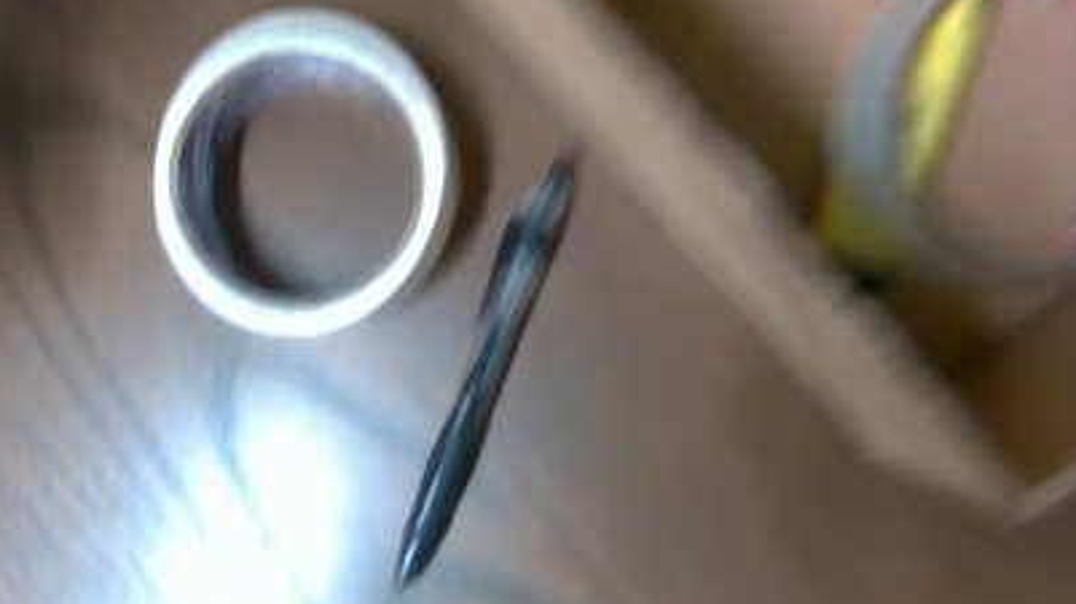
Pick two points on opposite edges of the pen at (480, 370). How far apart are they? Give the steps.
Actual size ~ 14.8 cm
Edge pixels: (397, 589), (563, 155)
Size in the image = sqrt((563 - 397)**2 + (589 - 155)**2) = 465 px
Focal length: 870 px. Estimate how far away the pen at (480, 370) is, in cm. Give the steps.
Depth = focal length * actual size / size in the image = 870 * 14.8 / 465 = 27.7 cm
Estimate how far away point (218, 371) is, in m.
0.29
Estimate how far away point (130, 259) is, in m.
0.29
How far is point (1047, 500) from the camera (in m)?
0.16
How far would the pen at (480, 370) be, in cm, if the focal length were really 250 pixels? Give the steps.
Depth = focal length * actual size / size in the image = 250 * 14.8 / 465 = 8.0 cm
